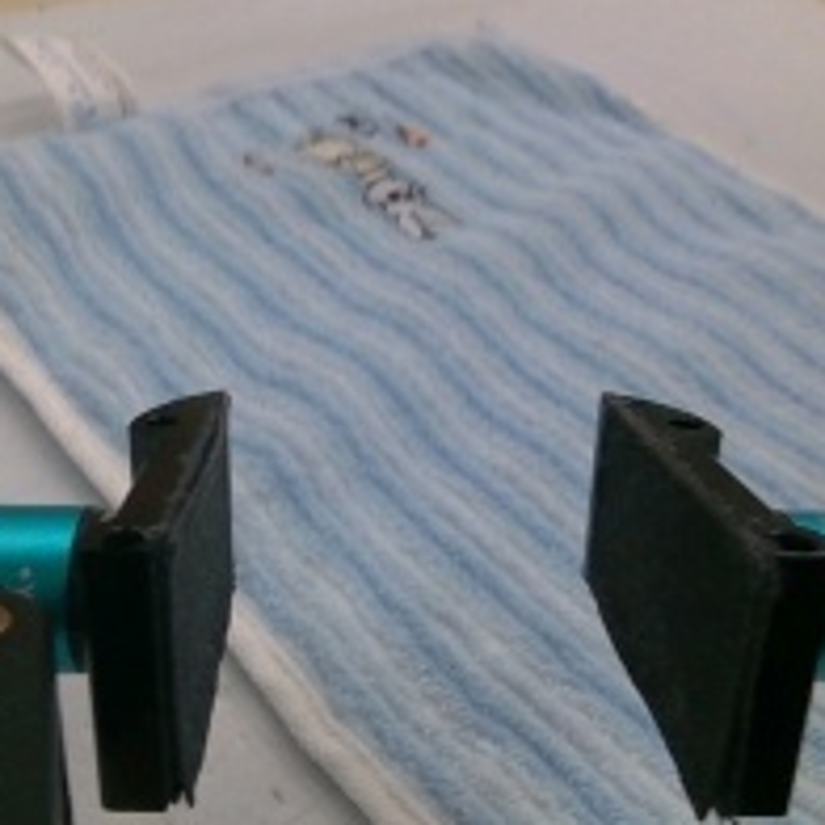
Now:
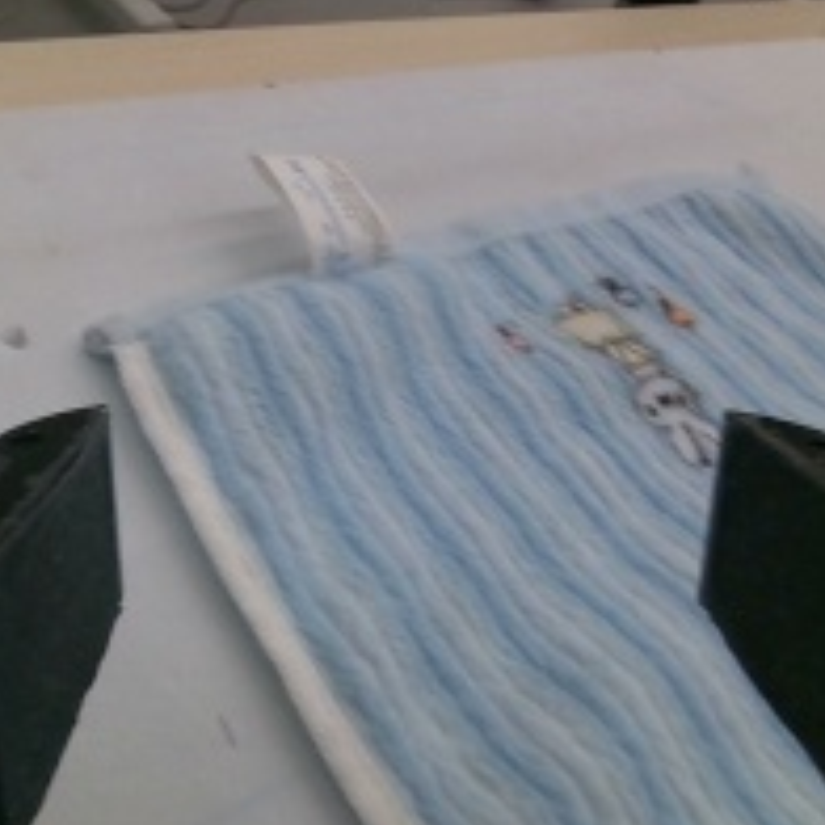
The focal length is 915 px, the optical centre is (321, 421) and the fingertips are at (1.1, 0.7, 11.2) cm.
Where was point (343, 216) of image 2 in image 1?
[87, 79]
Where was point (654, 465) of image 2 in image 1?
[381, 242]
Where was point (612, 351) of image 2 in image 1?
[346, 164]
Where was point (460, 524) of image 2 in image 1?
[199, 293]
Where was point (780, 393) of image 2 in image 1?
[501, 183]
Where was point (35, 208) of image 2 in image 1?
out of view
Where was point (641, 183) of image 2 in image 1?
[386, 45]
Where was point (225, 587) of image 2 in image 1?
out of view
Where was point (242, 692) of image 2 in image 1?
out of view
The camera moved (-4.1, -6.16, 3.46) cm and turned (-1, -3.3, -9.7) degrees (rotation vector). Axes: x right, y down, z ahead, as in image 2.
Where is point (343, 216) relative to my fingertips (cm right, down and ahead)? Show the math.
Match in image 1: (87, 79)
Lens distortion: small
Without the rotation = (87, 79) rotated by (1, 3.3, 9.7) degrees = (202, 35)
Shift in y = 35 - 216 = -181 px
Pixels from centre = 35 - 421 = -386 px
Depth = (focal length * move down - pixels from centre * move ahead) / shift = (915 * (-6.16) - (-386) * 3.46) / (-181) = (-5636.4 - (-1335.56)) / (-181) = -4300.84 / (-181) = 23.8 cm
Right of the camera = (x - centre x) * depth / focal length = (343 - 321) * 23.8 / 915 = 0.6 cm
Down from the camera = (y - centre y) * depth / focal length = (216 - 421) * 23.8 / 915 = -5.3 cm
From the fingertips = (right, down, depth) - fingertips = (0.6, -5.3, 23.8) - (1.1, 0.7, 11.2) = (-0.5, -6.0, 12.6) cm
Would the fingertips close on that exact spot? no
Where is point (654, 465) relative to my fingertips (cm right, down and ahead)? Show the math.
Match in image 1: (381, 242)
Lens distortion: small
Without the rotation = (381, 242) rotated by (1, 3.3, 9.7) degrees = (465, 242)
Shift in y = 242 - 465 = -223 px
Pixels from centre = 242 - 421 = -179 px
Depth = (focal length * move down - pixels from centre * move ahead) / shift = (915 * (-6.16) - (-179) * 3.46) / (-223) = (-5636.4 - (-619.34)) / (-223) = -5017.06 / (-223) = 22.5 cm
Right of the camera = (x - centre x) * depth / focal length = (654 - 321) * 22.5 / 915 = 8.2 cm
Down from the camera = (y - centre y) * depth / focal length = (465 - 421) * 22.5 / 915 = 1.1 cm
From the fingertips = (right, down, depth) - fingertips = (8.2, 1.1, 22.5) - (1.1, 0.7, 11.2) = (7.1, 0.4, 11.3) cm
Would the fingertips close on that exact spot? no
